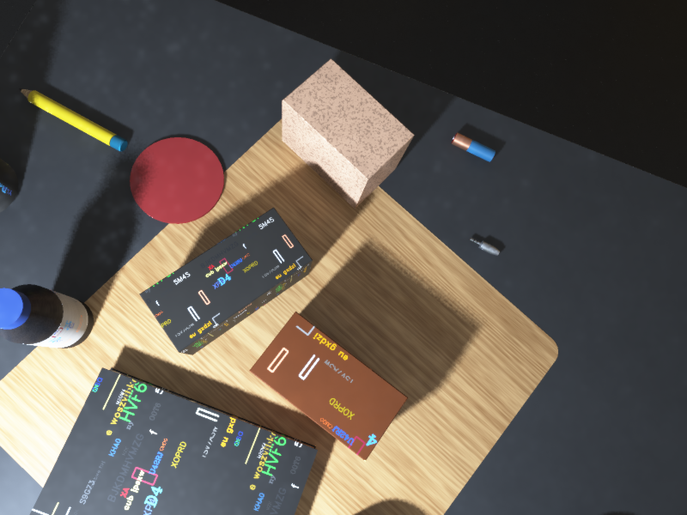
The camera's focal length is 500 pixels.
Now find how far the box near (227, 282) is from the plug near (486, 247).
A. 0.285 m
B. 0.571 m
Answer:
A.
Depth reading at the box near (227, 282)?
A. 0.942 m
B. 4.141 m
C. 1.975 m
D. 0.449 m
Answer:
D.
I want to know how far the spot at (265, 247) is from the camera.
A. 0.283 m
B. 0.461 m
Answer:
B.
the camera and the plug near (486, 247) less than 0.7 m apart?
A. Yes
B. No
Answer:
A.
